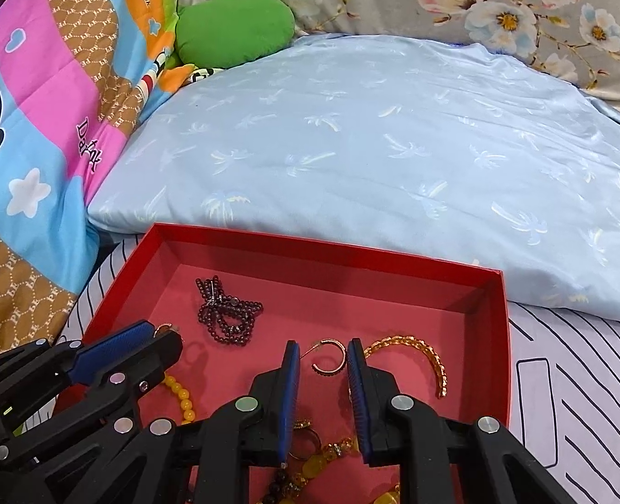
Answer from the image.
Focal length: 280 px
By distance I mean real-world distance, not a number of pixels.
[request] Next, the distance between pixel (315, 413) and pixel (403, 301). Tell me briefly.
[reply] Roughly 8.9 cm.
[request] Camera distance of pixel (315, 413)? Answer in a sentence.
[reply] It's 14.1 cm away.
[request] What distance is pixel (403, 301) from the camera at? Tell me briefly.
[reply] About 17.3 cm from the camera.
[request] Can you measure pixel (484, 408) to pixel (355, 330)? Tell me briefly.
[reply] ~9.2 cm
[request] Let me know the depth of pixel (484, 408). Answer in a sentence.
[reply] That's 10.5 cm.
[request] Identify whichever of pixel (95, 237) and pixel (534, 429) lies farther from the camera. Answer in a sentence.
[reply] The more distant is pixel (95, 237).
